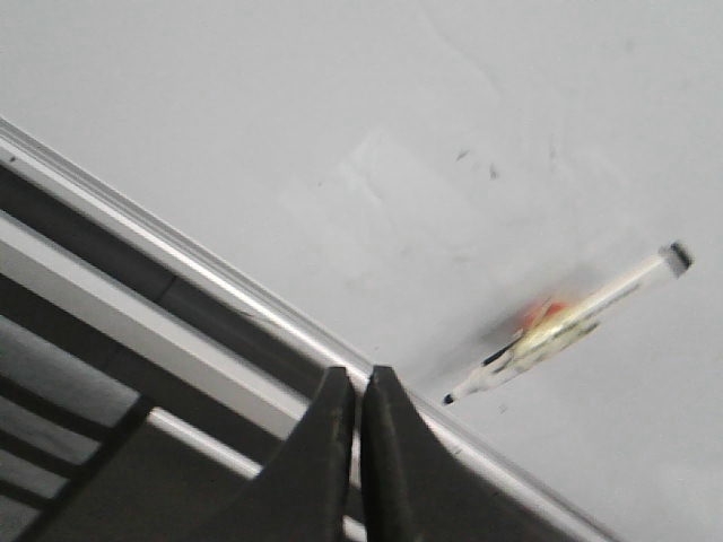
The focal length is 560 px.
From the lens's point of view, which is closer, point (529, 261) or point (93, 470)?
point (529, 261)

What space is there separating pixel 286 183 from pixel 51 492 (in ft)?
0.846

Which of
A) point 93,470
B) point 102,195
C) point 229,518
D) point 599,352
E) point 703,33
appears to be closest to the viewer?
point 229,518

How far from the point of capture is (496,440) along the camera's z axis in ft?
1.122

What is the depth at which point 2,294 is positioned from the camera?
0.974 feet

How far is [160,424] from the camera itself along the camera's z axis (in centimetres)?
33.7

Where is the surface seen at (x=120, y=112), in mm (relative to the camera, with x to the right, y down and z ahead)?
(-108, -61, 251)

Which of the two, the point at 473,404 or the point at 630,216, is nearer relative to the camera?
the point at 630,216

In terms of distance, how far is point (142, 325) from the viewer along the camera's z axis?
11.73 inches

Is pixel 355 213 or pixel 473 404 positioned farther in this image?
pixel 473 404

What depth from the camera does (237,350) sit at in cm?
32.0

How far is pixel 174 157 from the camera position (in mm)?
260

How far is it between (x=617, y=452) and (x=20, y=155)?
36.9 centimetres

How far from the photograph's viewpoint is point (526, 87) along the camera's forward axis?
247 millimetres

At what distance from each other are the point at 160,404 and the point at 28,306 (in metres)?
0.093

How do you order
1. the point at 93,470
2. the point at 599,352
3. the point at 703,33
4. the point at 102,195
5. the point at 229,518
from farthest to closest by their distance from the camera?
the point at 93,470
the point at 599,352
the point at 102,195
the point at 703,33
the point at 229,518

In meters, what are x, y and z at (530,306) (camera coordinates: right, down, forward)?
(0.090, 0.031, 0.299)

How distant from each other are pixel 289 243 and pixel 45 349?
0.154 metres

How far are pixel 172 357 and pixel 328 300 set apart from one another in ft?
0.305

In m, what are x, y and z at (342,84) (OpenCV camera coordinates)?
(-0.008, -0.072, 0.245)

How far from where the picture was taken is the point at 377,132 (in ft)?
0.837

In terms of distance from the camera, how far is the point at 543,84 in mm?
247

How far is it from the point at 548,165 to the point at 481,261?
0.057 meters
